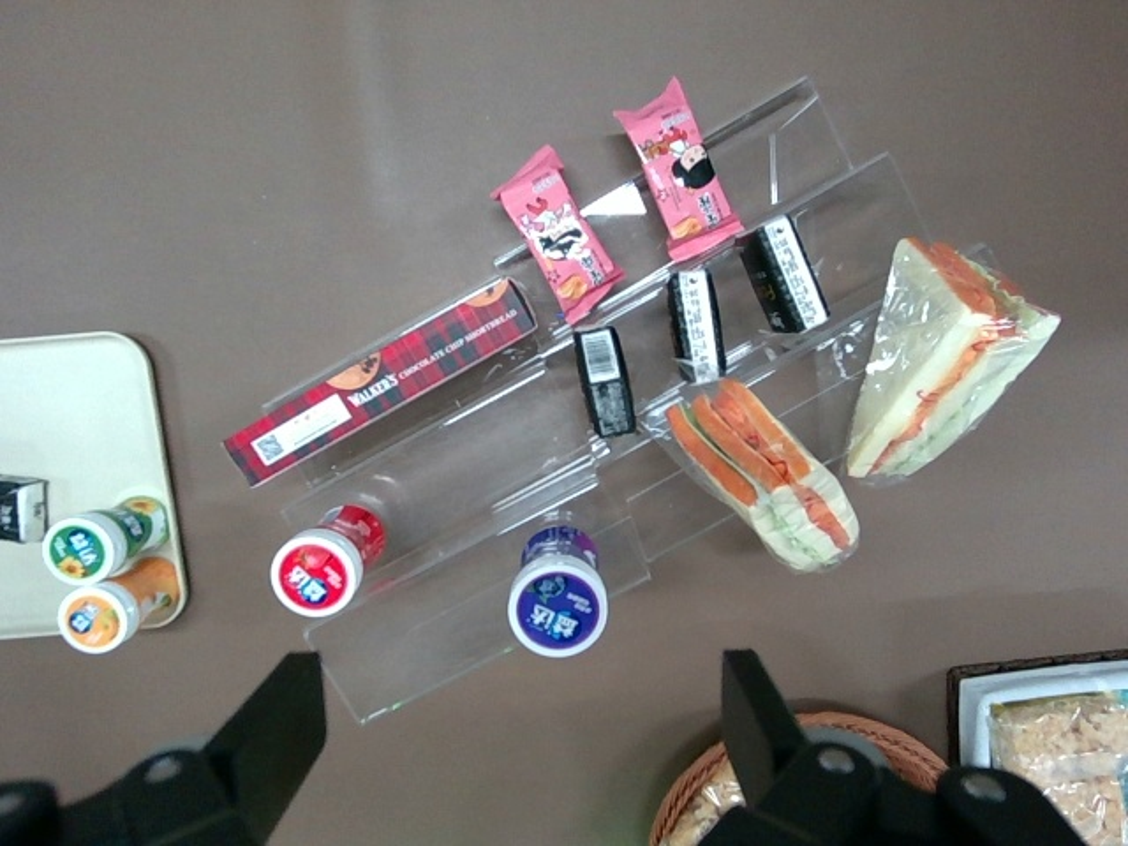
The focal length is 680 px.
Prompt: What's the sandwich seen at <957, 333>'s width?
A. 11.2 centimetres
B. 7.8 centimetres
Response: B. 7.8 centimetres

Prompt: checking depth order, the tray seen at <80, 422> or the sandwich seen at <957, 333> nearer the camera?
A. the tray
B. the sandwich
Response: B. the sandwich

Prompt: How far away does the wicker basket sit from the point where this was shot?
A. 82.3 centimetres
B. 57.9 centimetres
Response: B. 57.9 centimetres

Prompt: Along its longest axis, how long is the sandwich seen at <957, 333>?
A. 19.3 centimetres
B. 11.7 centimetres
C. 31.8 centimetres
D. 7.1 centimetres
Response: B. 11.7 centimetres

